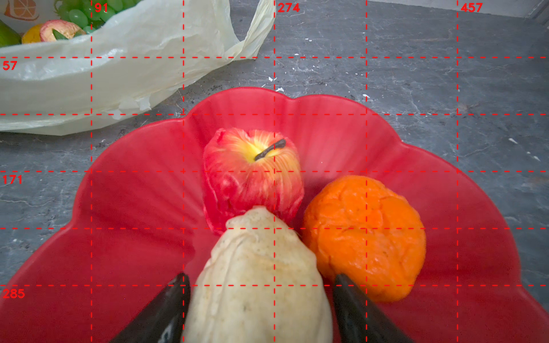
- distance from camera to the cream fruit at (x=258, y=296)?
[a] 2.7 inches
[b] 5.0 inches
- [a] 2.7 inches
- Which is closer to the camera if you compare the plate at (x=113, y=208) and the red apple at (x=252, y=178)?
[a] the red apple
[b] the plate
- [a] the red apple
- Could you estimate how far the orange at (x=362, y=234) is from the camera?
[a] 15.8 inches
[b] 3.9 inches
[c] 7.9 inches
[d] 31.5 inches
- [b] 3.9 inches
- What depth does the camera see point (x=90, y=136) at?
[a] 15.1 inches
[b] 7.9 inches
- [b] 7.9 inches
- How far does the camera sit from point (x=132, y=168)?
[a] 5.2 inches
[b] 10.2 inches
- [a] 5.2 inches
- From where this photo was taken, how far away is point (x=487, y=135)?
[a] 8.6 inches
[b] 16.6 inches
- [a] 8.6 inches
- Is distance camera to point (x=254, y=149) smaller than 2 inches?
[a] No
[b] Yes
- [a] No
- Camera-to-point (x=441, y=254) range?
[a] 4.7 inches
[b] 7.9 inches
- [a] 4.7 inches
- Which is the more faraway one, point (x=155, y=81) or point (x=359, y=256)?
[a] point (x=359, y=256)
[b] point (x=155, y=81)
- [b] point (x=155, y=81)
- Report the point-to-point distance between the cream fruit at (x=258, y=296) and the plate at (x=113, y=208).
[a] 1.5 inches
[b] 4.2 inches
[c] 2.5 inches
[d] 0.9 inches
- [b] 4.2 inches
